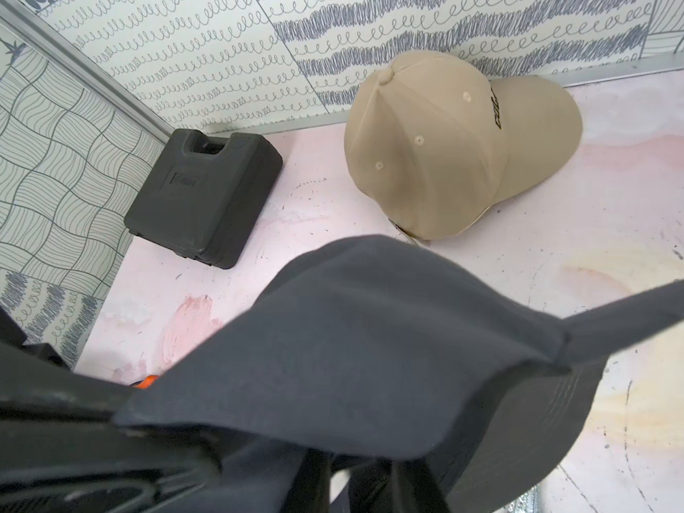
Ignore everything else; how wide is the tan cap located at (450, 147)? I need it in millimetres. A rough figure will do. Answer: Best guess: 166 mm.
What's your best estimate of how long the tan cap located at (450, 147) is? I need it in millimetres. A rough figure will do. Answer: I'd put the tan cap located at (450, 147) at 248 mm.
